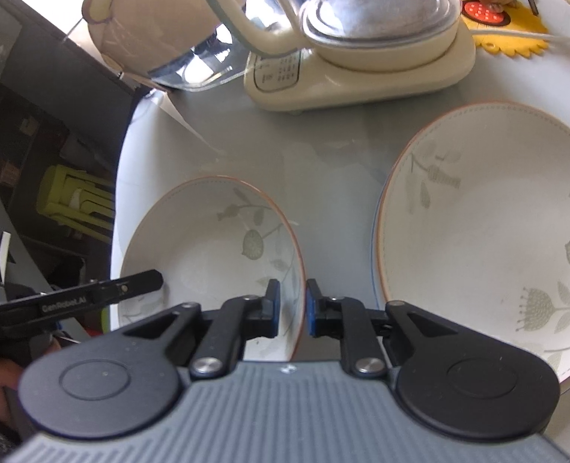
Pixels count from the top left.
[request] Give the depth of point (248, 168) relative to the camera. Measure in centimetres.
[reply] 26.4 cm
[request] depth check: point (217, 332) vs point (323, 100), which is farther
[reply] point (323, 100)
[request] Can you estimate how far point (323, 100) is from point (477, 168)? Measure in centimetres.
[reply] 13.9 cm
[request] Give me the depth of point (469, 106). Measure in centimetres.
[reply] 13.4 cm
